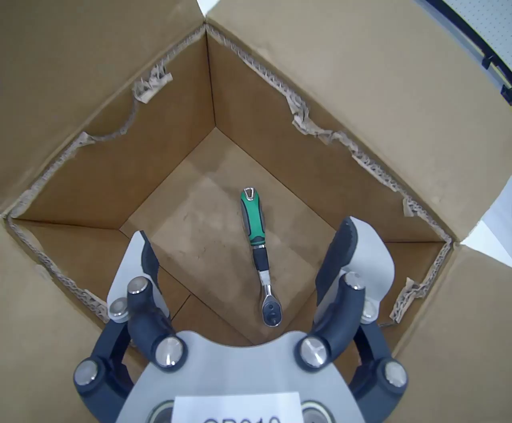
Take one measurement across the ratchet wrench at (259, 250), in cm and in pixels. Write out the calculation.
Physical size ≈ 19.6 cm
Opposite edges: (247, 187), (274, 326)
Apparent size = √((274 - 247)² + (326 - 187)²) = 142 px
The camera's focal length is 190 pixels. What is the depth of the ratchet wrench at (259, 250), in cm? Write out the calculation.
Distance = focal length · physical size / apparent size = 190 · 19.6 / 142 = 26.2 cm
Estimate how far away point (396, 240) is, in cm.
22.2
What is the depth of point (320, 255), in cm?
30.6
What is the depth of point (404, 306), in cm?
16.2
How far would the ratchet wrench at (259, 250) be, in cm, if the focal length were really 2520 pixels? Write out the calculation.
Distance = focal length · physical size / apparent size = 2520 · 19.6 / 142 = 347.8 cm
